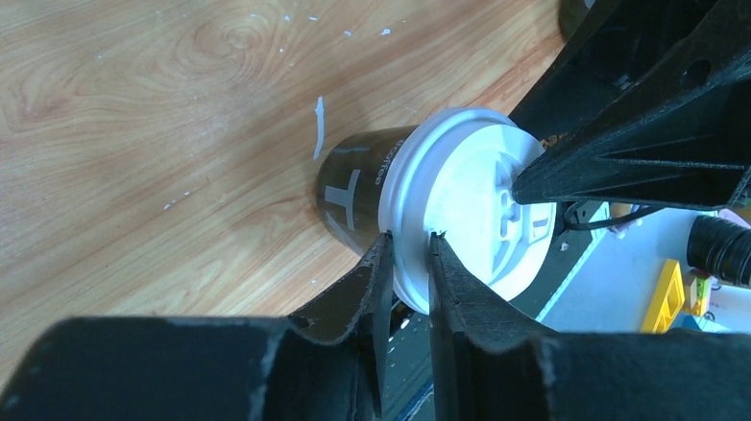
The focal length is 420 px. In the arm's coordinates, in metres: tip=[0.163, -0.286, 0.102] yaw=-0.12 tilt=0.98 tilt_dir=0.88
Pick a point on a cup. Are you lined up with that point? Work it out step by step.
Cup: at (356, 192)
Spot straight below the gripper: (410, 243)
Offset right in the image ≈ 0.007 m (measured in the arm's xy plane; from this camera angle, the point appears left of the landing spot)
Offset up in the image ≈ 0.013 m
Image right, in the arm's axes = (cos(yaw), sin(yaw)) = (cos(-0.12), sin(-0.12)) = (0.993, -0.120)
Image up, in the arm's axes = (-sin(yaw), cos(yaw)) = (0.120, 0.993)
Move = offset right · image right + offset up · image up = 0.007 · (0.993, -0.120) + 0.013 · (0.120, 0.993) = (0.009, 0.012) m
New position = tip + move = (0.163, -0.286) + (0.009, 0.012) = (0.172, -0.274) m
Distance to move = √(0.009² + 0.012²) = 0.015 m
Lined up (within 0.02 m)? 0.015 < 0.02, so yes
